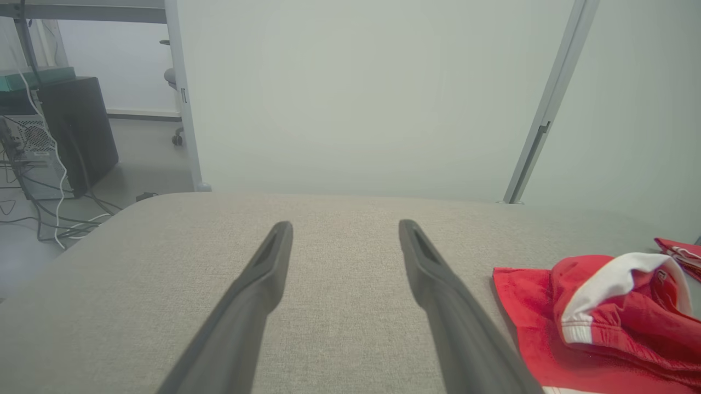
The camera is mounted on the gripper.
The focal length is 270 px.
Prompt: Give me the depth of the spot at x=598, y=348. Report lengths in centimeters. No need to be exact.
Response: 22 centimeters.

Prompt: Tell which is farther away: the spot at x=193, y=258 or the spot at x=371, y=174.
Response: The spot at x=371, y=174.

Prompt: Give the depth of the spot at x=137, y=210 relative to the camera. Report lengths in centimeters. No need to be exact.
Response: 44 centimeters.

Prompt: which is deeper the spot at x=450, y=237 or the spot at x=430, y=63
Response: The spot at x=430, y=63.

